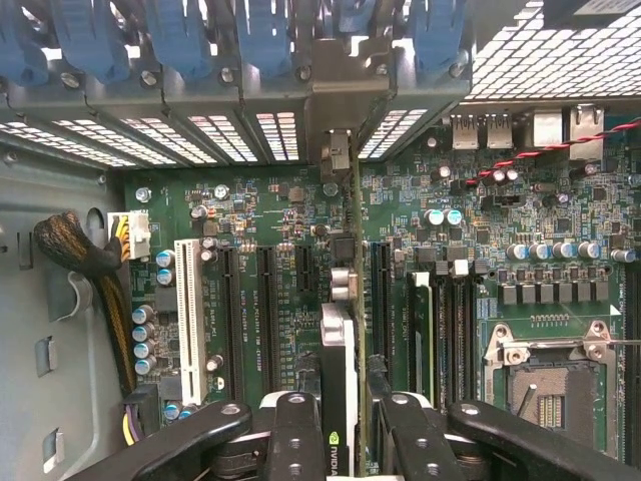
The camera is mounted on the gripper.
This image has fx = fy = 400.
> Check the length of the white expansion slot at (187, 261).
Around 3.4 in long.
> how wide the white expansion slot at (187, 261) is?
The white expansion slot at (187, 261): about 0.5 in.
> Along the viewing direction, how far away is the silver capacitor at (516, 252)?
The depth is 8.4 in.
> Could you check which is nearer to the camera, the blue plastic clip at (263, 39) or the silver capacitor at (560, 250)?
Pretty sure it's the blue plastic clip.
